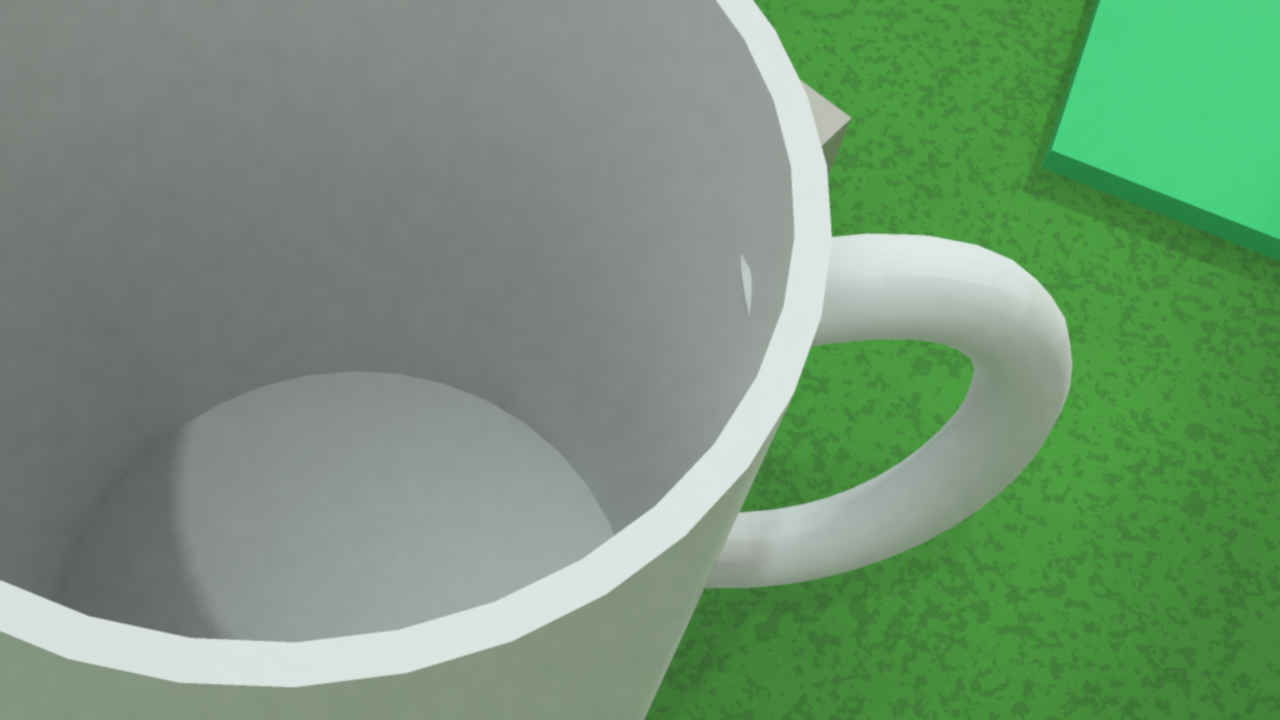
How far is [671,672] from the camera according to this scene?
0.218 m

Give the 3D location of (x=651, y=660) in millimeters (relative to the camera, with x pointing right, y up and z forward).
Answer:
(1, -28, 143)

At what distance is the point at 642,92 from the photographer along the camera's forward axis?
0.153 metres

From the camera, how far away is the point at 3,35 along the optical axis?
14.2 centimetres

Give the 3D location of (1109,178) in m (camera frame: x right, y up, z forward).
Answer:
(0.081, 0.031, 0.267)

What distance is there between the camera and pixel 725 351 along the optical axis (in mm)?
153

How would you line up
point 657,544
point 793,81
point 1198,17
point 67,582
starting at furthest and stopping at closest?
point 1198,17 > point 67,582 > point 793,81 > point 657,544

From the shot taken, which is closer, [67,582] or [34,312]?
[34,312]

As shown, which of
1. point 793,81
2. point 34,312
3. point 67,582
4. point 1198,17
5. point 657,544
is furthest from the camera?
point 1198,17

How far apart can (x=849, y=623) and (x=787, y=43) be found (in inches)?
4.26

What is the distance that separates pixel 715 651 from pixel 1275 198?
0.425 ft

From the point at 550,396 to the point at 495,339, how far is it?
11 mm

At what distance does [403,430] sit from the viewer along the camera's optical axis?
22.7 cm

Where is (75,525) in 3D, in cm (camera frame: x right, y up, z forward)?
(-7.6, -2.2, 20.8)

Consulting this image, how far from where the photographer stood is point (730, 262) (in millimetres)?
148

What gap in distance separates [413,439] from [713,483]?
121 mm

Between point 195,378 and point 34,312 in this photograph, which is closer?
point 34,312

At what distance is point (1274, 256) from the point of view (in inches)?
10.52

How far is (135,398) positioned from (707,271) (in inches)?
3.57

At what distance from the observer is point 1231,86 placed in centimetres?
27.9

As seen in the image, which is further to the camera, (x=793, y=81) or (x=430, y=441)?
(x=430, y=441)

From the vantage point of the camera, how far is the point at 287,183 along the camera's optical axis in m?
0.187

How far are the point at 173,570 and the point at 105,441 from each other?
0.020 m
